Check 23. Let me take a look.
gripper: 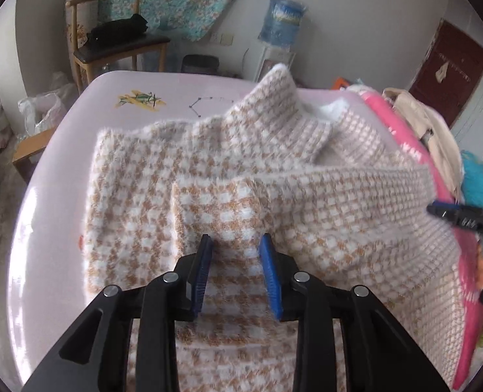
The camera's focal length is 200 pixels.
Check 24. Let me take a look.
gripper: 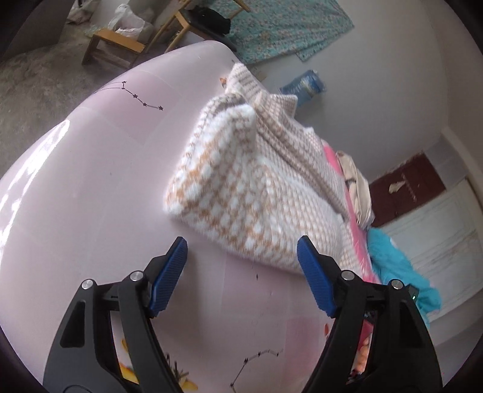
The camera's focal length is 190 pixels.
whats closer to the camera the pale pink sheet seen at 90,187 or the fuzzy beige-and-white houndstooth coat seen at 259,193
the pale pink sheet
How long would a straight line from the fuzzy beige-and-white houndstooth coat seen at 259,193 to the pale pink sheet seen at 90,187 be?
154 mm
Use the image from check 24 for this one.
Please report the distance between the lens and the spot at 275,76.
1546 mm
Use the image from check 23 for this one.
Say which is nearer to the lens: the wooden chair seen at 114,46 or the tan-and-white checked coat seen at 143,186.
the tan-and-white checked coat
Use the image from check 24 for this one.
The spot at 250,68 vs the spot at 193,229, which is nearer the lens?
the spot at 193,229
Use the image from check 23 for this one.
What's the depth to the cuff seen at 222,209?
128 mm
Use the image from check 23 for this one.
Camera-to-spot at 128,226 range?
119 mm
